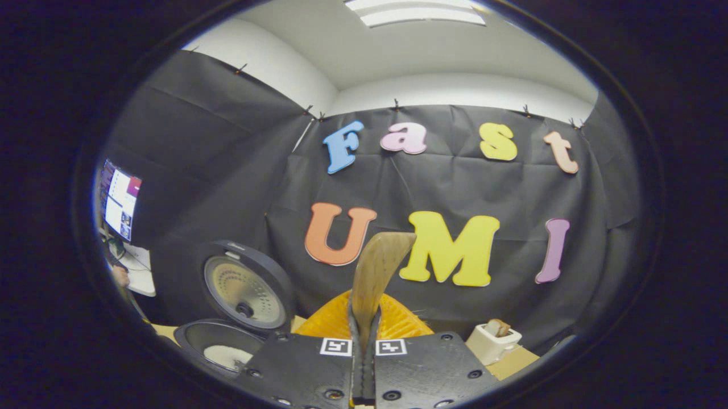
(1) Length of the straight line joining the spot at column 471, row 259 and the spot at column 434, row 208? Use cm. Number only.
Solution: 27.2
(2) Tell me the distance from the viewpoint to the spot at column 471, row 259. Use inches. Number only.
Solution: 23.4
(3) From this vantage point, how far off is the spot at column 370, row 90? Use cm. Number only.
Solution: 172.8
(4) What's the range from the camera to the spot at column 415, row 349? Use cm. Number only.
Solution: 6.2
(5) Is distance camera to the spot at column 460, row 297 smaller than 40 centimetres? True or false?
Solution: False.
